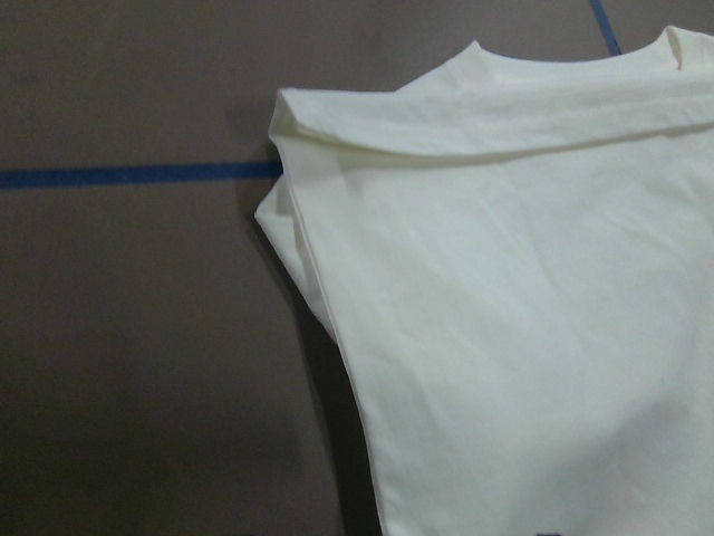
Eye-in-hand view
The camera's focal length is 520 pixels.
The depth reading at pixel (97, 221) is 25 centimeters.
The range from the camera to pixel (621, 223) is 31 centimeters.
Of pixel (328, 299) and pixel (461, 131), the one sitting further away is pixel (461, 131).
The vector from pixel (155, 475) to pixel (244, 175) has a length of 15 centimeters.
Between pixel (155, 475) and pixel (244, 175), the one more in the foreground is pixel (155, 475).
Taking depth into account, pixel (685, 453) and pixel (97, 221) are 32 centimeters apart.
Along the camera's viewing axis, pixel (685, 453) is 27 centimeters out.
